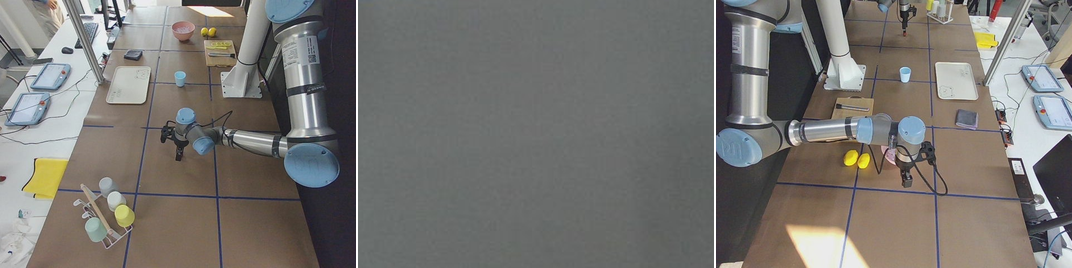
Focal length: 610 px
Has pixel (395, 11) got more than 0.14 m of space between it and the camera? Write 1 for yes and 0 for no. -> 1
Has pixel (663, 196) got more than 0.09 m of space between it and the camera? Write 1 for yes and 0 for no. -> 1
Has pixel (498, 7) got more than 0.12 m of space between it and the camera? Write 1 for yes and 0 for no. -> 1
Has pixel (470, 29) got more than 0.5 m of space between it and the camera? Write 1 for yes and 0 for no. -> 0
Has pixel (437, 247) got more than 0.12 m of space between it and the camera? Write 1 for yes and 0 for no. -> 1
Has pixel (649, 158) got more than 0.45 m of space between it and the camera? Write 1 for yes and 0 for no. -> 0
